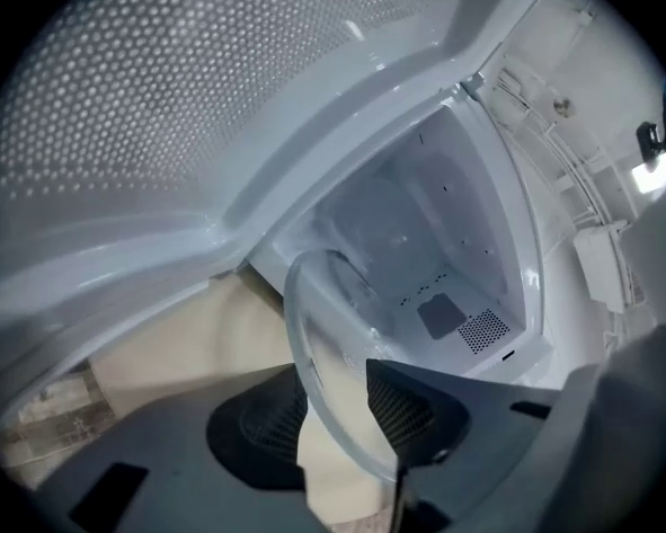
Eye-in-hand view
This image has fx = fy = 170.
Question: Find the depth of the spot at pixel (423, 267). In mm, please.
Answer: 378 millimetres

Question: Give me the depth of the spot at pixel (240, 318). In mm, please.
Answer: 128 millimetres

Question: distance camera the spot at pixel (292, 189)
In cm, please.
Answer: 10.3 centimetres

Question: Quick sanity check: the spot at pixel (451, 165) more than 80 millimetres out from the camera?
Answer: yes

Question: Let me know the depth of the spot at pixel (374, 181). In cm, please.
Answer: 32.7 centimetres

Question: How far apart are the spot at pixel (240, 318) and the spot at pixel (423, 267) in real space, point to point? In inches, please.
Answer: 15.2 inches

